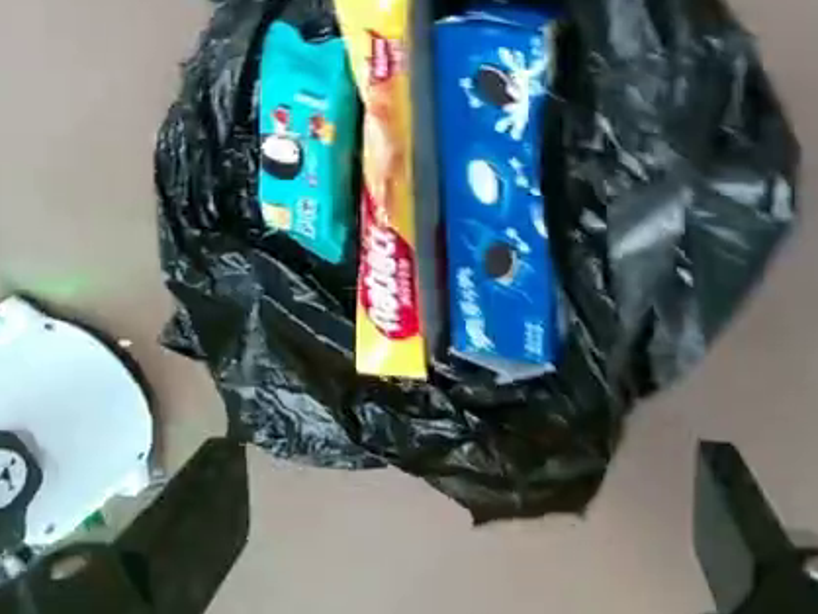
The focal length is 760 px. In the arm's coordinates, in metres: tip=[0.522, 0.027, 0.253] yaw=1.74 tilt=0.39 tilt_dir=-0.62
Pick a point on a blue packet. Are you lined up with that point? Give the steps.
Blue packet: at (498, 186)
Where the gripper would land: (609, 196)
Offset right in the picture ≈ -0.060 m
Offset up in the picture ≈ -0.020 m
Picture right, in the arm's axes = (cos(yaw), sin(yaw)) = (cos(1.74), sin(1.74)) = (-0.168, 0.986)
Picture up, in the arm's axes = (-sin(yaw), cos(yaw)) = (-0.986, -0.168)
Move = offset right × picture right + offset up × picture up = -0.060 × (-0.168, 0.986) + (-0.020) × (-0.986, -0.168) = (0.030, -0.056) m
New position = tip + move = (0.522, 0.027) + (0.030, -0.056) = (0.552, -0.029) m
Distance to move = √(0.030² + (-0.056)²) = 0.064 m
Lined up (within 0.02 m)? 0.064 ≥ 0.02, so no
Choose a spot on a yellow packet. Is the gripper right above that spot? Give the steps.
Yellow packet: at (388, 167)
Where the gripper would land: (609, 196)
Offset right in the picture ≈ -0.099 m
Offset up in the picture ≈ -0.003 m
Picture right, in the arm's axes = (cos(yaw), sin(yaw)) = (cos(1.74), sin(1.74)) = (-0.168, 0.986)
Picture up, in the arm's axes = (-sin(yaw), cos(yaw)) = (-0.986, -0.168)
Move = offset right × picture right + offset up × picture up = -0.099 × (-0.168, 0.986) + (-0.003) × (-0.986, -0.168) = (0.020, -0.097) m
New position = tip + move = (0.522, 0.027) + (0.020, -0.097) = (0.542, -0.070) m
Distance to move = √(0.020² + (-0.097)²) = 0.099 m
Lined up (within 0.02 m)? 0.099 ≥ 0.02, so no
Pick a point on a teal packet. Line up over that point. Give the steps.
Teal packet: at (302, 141)
Where the gripper would land: (609, 196)
Offset right in the picture ≈ -0.185 m
Offset up in the picture ≈ -0.020 m (measured in the arm's xy plane; from this camera angle, the point appears above the landing spot)
Picture right, in the arm's axes = (cos(yaw), sin(yaw)) = (cos(1.74), sin(1.74)) = (-0.168, 0.986)
Picture up, in the arm's axes = (-sin(yaw), cos(yaw)) = (-0.986, -0.168)
Move = offset right × picture right + offset up × picture up = -0.185 × (-0.168, 0.986) + (-0.020) × (-0.986, -0.168) = (0.051, -0.179) m
New position = tip + move = (0.522, 0.027) + (0.051, -0.179) = (0.573, -0.152) m
Distance to move = √(0.051² + (-0.179)²) = 0.186 m
Lined up before the move (within 0.02 m)? 0.186 ≥ 0.02, so no
